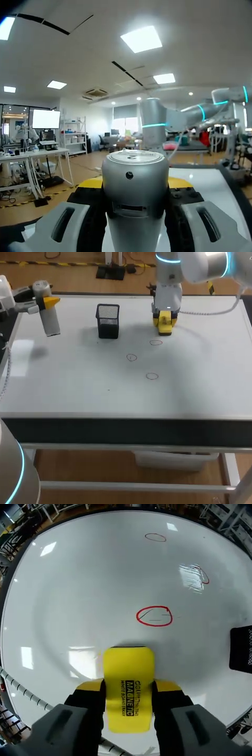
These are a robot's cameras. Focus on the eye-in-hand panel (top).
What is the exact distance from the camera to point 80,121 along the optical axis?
4934 mm

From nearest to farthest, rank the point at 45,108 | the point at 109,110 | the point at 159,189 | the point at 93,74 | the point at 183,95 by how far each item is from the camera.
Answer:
the point at 159,189
the point at 93,74
the point at 183,95
the point at 45,108
the point at 109,110

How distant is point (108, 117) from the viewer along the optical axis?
6.549 m

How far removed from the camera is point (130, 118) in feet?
18.557

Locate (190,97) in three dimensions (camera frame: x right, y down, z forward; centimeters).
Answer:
(293.1, -132.6, 436.0)

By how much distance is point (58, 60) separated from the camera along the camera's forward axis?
184.6cm

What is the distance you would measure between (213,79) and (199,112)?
11.669 ft

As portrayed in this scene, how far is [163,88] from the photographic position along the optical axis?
3.741 meters

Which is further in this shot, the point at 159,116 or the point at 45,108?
the point at 45,108

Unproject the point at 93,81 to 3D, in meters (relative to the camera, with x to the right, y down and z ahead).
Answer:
(-1.058, -1.418, 3.275)

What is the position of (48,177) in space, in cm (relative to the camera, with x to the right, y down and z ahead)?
(-188.8, 118.7, 196.3)

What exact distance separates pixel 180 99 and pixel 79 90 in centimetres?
439.9

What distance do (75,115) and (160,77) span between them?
4005 mm

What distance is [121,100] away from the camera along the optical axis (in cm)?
527.3

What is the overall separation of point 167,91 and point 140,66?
6.118 ft

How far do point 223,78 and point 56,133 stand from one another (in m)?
6.748

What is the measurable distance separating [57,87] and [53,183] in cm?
306.0

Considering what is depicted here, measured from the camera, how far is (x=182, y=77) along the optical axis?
2.884m

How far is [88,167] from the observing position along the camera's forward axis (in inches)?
119.10

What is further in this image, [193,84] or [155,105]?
[193,84]

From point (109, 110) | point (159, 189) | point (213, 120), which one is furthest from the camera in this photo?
point (109, 110)

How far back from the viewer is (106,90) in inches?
161.76

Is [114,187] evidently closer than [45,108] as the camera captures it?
Yes
